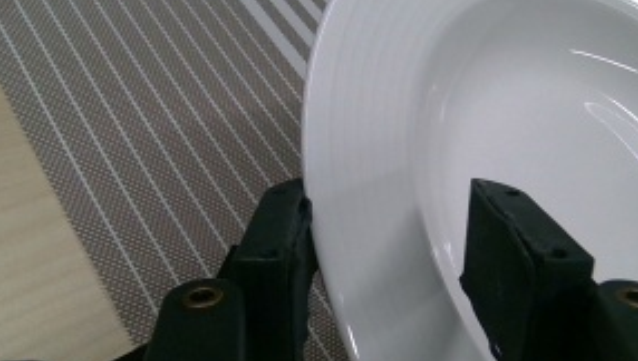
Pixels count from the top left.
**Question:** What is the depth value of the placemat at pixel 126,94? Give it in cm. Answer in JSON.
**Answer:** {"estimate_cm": 25.3}

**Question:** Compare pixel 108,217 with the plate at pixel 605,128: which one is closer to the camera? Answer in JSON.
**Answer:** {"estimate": "plate at pixel 605,128"}

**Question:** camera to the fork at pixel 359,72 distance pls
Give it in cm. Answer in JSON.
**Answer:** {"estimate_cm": null}

